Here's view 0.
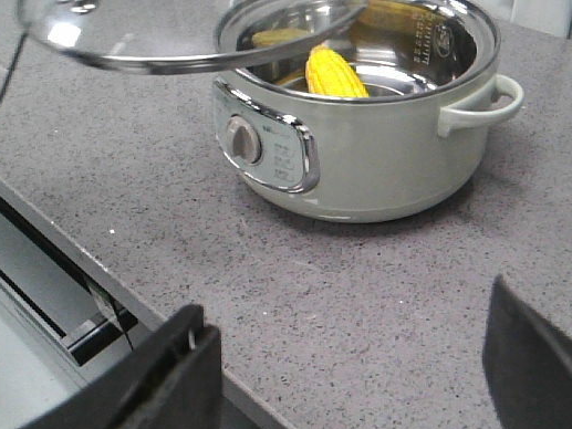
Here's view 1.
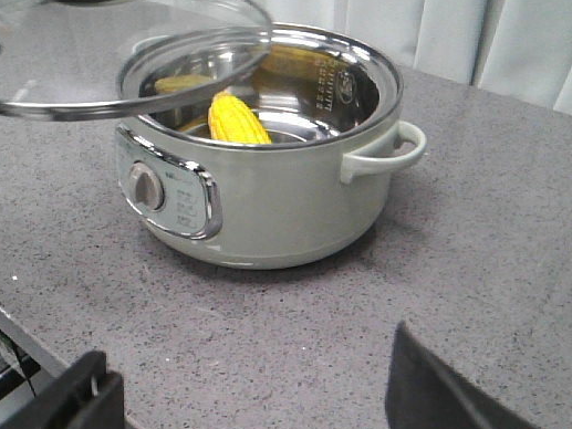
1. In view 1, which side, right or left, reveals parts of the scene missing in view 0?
right
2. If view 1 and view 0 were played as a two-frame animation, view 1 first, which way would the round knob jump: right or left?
right
